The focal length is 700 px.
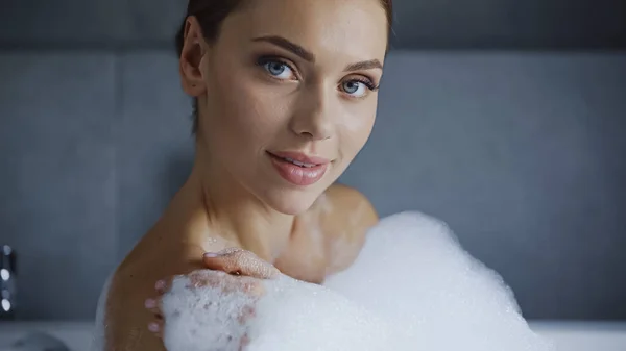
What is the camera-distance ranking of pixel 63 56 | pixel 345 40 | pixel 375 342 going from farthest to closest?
pixel 63 56 > pixel 375 342 > pixel 345 40

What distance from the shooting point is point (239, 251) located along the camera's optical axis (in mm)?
627

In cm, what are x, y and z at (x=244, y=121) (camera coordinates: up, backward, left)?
(5, -66, 6)

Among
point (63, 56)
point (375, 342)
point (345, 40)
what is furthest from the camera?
point (63, 56)

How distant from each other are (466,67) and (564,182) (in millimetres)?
304

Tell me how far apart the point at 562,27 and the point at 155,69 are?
2.54 ft

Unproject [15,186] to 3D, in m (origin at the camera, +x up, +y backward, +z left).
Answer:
(-0.02, -1.33, 0.57)

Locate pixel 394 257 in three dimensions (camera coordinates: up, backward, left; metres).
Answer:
(-0.12, -1.01, -0.12)

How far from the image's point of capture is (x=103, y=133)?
4.34 feet

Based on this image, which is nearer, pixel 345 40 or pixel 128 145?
pixel 345 40

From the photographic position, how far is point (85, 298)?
1.37 metres

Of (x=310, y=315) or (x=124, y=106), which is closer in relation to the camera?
(x=310, y=315)

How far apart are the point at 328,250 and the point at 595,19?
75 cm

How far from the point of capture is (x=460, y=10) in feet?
4.32

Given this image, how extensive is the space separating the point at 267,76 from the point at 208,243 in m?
0.19

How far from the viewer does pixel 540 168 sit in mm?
1374

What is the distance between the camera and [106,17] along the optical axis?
1296mm

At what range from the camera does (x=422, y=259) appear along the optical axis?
1020 millimetres

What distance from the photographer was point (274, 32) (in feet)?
2.09

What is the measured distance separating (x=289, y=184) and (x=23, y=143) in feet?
2.74

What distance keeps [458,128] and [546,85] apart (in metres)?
0.19

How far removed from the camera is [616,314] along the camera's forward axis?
1394mm

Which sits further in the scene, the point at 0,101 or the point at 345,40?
the point at 0,101
